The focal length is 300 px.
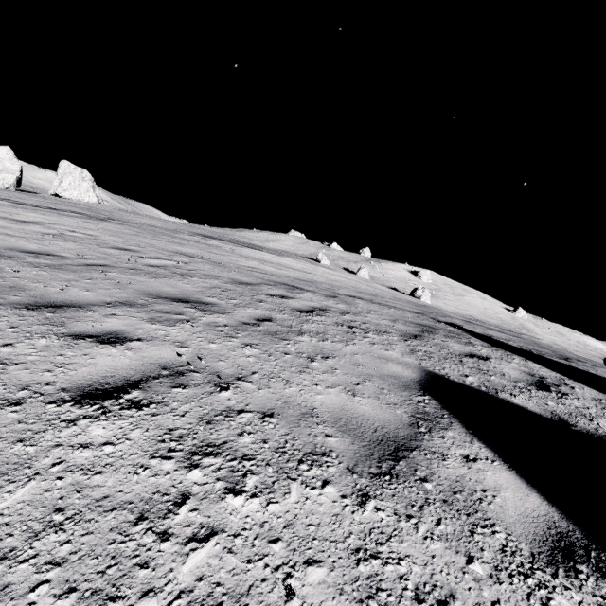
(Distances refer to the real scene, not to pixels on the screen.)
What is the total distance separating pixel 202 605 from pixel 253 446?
0.89m

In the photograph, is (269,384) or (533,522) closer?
(533,522)

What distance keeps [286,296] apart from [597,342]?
101 metres

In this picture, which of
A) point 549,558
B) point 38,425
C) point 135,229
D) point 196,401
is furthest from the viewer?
point 135,229

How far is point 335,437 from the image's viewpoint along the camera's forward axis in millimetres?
2365

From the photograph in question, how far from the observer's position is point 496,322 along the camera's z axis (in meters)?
53.4

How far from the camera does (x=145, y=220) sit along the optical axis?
67.3ft

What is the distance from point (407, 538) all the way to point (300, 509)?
1.97ft

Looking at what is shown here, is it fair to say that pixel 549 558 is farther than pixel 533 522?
No

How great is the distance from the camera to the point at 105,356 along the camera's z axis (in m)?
2.81

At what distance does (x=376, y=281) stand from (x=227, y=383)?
53.7m

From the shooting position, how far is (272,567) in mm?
1401

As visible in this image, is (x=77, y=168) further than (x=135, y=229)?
Yes

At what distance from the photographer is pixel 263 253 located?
19328 mm

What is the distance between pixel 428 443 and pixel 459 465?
10.5 inches

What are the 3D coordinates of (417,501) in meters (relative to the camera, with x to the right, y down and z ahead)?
(0.72, 1.25, 1.92)

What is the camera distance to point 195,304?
16.4 ft

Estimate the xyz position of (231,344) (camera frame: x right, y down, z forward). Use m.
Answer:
(-0.88, 0.51, 3.72)

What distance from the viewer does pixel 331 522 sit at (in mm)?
1666

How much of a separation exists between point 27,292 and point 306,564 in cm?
461

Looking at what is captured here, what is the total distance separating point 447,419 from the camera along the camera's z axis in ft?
9.94

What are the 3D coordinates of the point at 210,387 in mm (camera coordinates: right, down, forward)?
(-815, 748, 2676)

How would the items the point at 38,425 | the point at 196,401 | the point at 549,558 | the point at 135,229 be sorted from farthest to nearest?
1. the point at 135,229
2. the point at 196,401
3. the point at 38,425
4. the point at 549,558
